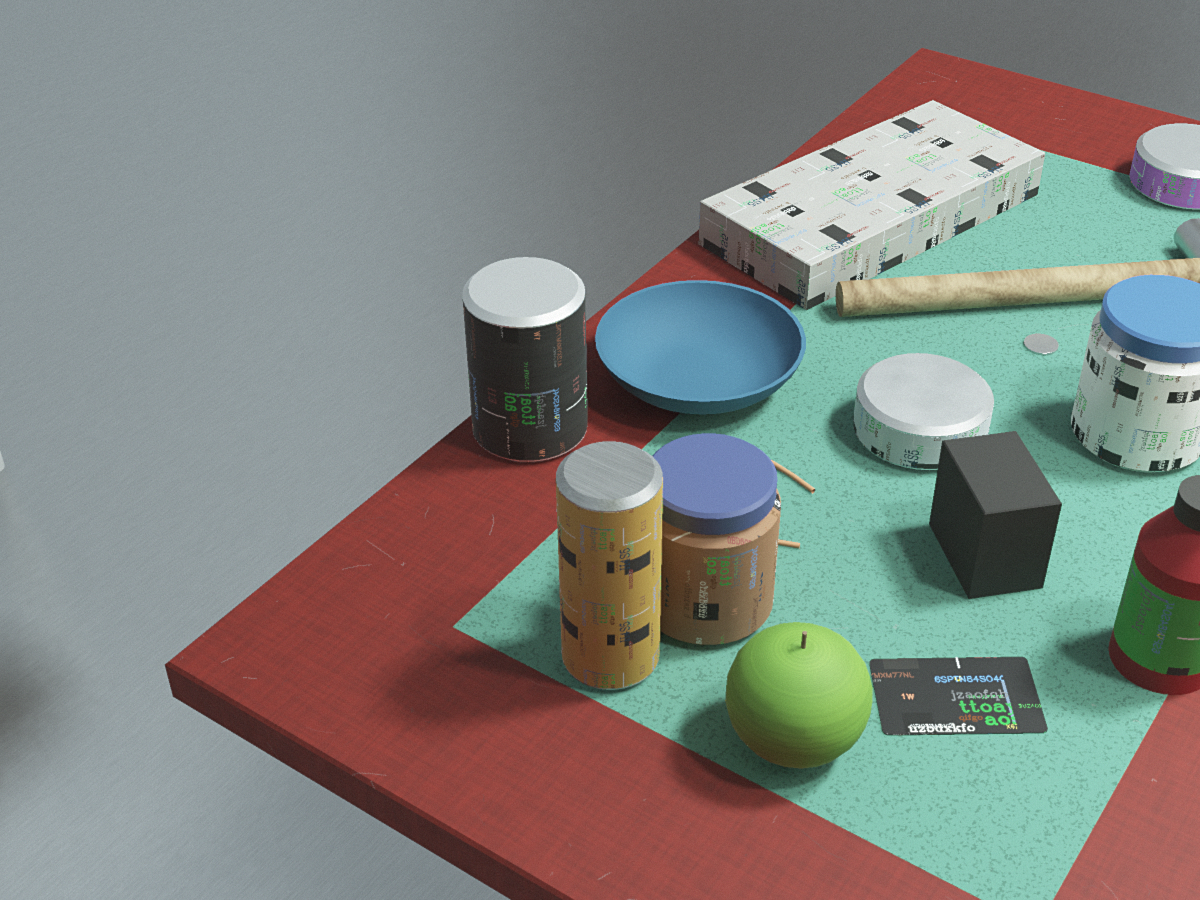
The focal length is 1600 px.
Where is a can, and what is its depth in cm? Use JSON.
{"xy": [919, 408], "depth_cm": 98.9}
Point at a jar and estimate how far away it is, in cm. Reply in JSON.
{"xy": [717, 538], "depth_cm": 83.0}
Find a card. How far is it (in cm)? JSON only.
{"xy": [956, 696], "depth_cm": 85.0}
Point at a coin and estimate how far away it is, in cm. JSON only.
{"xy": [1041, 344], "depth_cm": 109.7}
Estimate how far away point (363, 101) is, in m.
2.926
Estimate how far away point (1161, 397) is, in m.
0.950
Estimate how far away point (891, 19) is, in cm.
318.0
